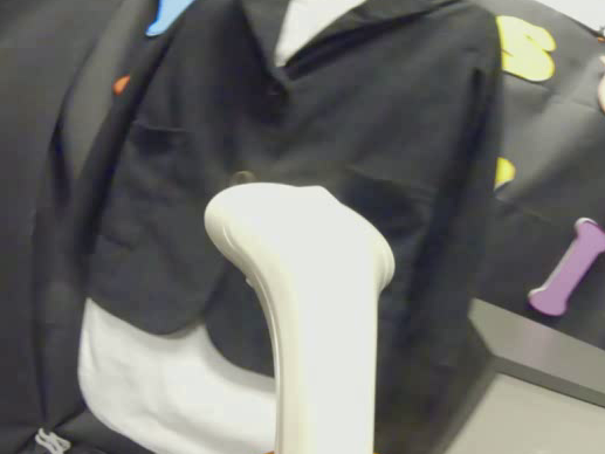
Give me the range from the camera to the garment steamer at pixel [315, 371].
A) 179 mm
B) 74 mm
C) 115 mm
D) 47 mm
C) 115 mm
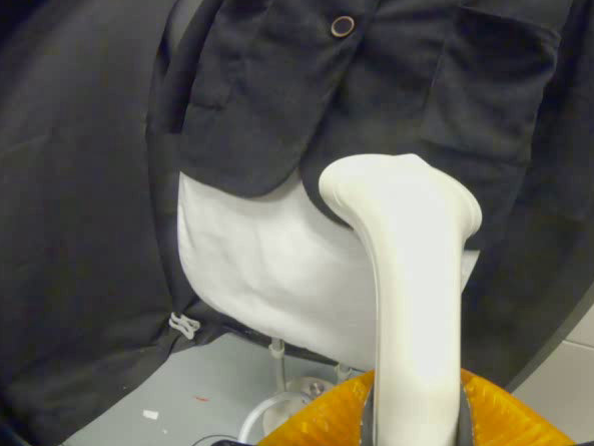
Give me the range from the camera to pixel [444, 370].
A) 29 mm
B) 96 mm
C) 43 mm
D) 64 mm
B) 96 mm
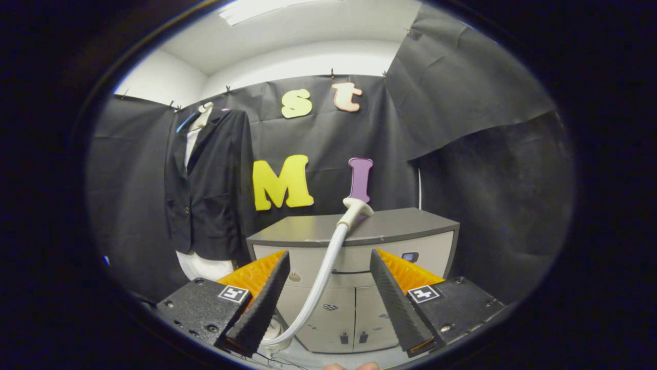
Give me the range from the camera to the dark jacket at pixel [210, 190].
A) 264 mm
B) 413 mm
B) 413 mm
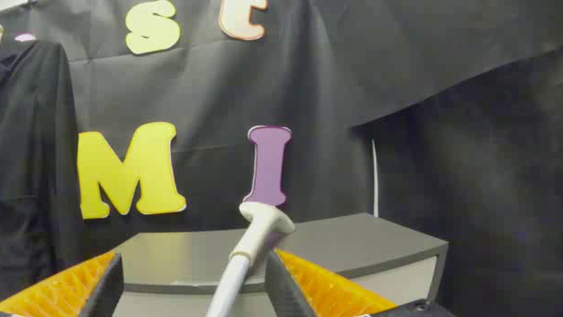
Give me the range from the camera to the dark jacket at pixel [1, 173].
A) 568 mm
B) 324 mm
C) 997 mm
B) 324 mm
